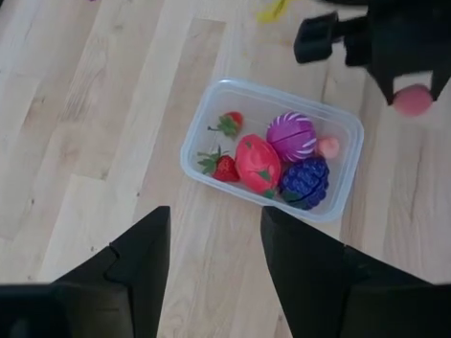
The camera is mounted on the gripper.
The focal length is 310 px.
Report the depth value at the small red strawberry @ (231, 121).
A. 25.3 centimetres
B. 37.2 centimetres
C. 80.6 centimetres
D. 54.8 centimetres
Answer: B.
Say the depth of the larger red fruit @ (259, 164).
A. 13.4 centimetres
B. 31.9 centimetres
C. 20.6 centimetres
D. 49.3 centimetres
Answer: B.
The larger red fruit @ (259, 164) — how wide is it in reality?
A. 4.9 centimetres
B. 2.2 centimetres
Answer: A.
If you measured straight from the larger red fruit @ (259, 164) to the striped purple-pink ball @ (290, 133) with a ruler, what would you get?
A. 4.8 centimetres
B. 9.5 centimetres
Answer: A.
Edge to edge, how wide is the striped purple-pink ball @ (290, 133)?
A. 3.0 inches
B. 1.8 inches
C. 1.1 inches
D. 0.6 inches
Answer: B.
